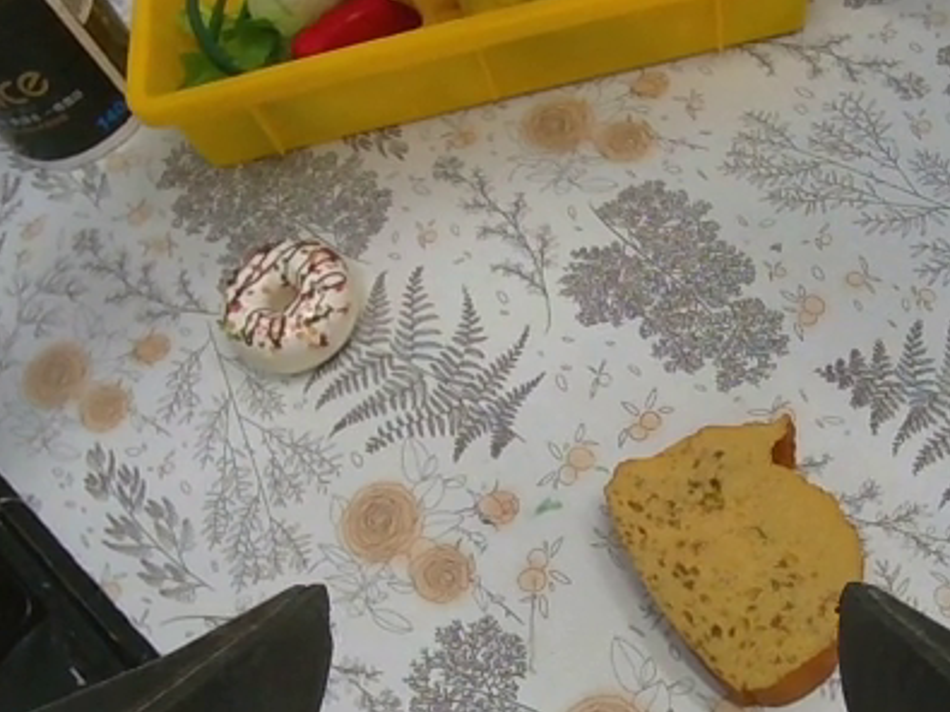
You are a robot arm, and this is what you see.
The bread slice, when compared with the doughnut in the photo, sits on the right.
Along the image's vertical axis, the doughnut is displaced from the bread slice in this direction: up.
